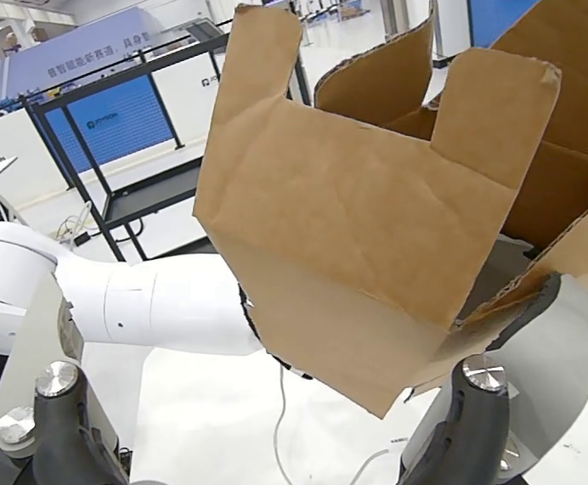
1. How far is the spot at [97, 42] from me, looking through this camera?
It's 4.68 metres away.
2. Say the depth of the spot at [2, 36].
Approximately 5.20 metres.
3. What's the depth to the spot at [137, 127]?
Its depth is about 3.56 metres.
